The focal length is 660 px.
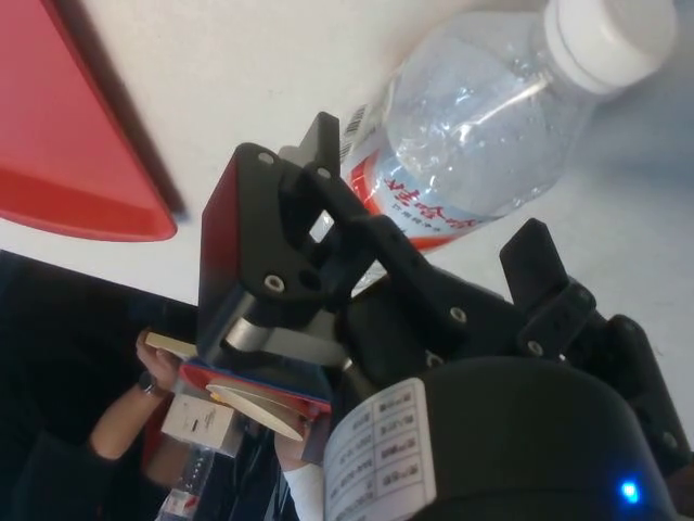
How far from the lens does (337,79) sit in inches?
11.14

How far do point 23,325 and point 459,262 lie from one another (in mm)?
1467

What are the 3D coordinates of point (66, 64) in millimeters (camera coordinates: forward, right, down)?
(336, -142, -105)

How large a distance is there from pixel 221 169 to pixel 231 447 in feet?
4.09

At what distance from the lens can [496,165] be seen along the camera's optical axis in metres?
0.21

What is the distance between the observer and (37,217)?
0.49 metres

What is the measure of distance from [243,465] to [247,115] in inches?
165.22

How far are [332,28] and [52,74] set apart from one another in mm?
176

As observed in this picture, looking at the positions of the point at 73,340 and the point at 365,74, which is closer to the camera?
the point at 365,74

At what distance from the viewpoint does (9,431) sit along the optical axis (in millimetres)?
1498

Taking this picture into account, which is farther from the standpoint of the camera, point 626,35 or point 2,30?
point 2,30

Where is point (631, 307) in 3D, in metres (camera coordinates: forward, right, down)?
(0.399, 0.170, 0.021)

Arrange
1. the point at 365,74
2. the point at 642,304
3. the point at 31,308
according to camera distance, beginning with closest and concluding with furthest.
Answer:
the point at 365,74, the point at 642,304, the point at 31,308

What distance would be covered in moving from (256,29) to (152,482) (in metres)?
1.63

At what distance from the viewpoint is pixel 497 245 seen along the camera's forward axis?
37.6cm

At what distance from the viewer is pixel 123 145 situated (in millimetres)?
365

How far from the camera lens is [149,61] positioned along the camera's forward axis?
31.4 cm

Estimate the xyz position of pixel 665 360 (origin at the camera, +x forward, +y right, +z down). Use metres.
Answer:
(0.457, 0.218, 0.060)

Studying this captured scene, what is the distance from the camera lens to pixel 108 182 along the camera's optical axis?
46.1 cm

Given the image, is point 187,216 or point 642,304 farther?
point 187,216

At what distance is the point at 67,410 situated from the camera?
151.0 cm

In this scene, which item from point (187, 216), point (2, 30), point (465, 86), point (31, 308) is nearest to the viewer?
point (465, 86)

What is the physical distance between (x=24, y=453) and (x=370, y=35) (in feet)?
4.96
